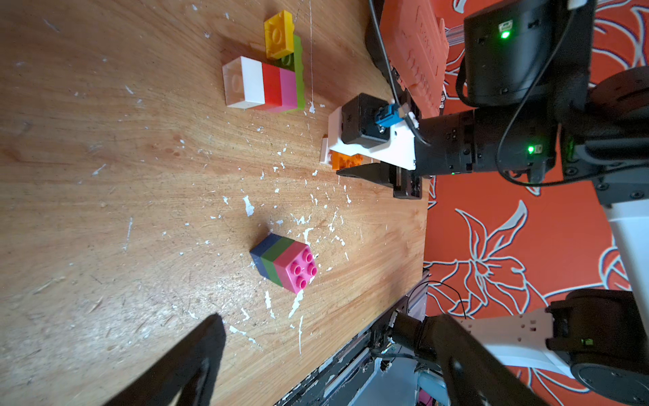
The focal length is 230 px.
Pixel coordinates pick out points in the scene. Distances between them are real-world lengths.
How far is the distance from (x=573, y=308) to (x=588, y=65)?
327 millimetres

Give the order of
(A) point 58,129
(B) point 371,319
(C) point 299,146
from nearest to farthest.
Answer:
(A) point 58,129 < (C) point 299,146 < (B) point 371,319

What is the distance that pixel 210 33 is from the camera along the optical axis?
0.188m

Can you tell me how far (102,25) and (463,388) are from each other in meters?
0.255

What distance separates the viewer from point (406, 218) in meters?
0.572

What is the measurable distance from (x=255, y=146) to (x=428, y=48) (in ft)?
1.293

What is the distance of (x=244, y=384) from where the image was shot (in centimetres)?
24.2

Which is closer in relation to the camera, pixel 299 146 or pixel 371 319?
pixel 299 146

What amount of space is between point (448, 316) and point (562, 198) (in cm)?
75.4

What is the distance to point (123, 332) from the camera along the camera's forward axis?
0.528ft

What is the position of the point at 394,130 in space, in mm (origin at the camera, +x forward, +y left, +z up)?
(185, -54, 50)

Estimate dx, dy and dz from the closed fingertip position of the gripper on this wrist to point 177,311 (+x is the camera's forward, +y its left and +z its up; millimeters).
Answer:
(91, 124, -38)

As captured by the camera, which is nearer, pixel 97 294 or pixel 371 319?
pixel 97 294

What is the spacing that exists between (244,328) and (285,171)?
0.162m

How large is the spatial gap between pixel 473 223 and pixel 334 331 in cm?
57.0

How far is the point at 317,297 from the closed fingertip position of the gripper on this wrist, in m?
0.246

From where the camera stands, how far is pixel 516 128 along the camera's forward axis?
177 mm

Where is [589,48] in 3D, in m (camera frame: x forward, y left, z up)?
(0.148, -0.171, 0.090)

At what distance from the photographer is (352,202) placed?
0.377m

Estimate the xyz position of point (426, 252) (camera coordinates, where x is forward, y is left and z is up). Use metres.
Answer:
(0.789, -0.339, -0.182)

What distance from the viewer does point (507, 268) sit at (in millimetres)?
658

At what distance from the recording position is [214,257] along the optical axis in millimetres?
206

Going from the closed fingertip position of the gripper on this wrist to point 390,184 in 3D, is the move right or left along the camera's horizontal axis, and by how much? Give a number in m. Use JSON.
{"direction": "right", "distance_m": 0.069}

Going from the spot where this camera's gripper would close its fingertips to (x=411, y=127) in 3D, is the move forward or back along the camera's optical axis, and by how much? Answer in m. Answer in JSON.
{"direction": "forward", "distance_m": 0.082}

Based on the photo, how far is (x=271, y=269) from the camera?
0.217m

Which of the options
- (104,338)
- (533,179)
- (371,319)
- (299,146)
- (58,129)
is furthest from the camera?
(371,319)

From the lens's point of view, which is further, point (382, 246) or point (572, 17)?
point (382, 246)
